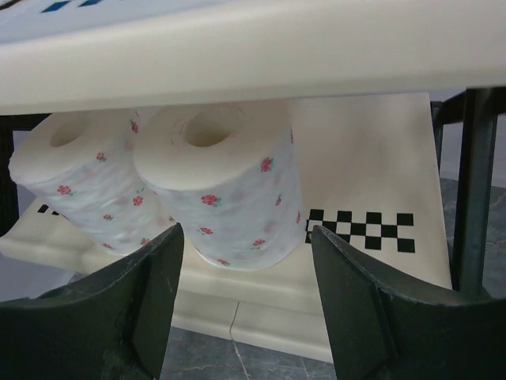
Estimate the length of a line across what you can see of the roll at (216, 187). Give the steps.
True size ≈ 10.0 cm
Edges: (157, 196), (298, 176)
Size in the image = √((298 - 157)² + (196 - 176)²) = 142 px
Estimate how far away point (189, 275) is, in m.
0.271
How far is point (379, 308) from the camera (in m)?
0.075
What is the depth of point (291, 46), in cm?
8.0
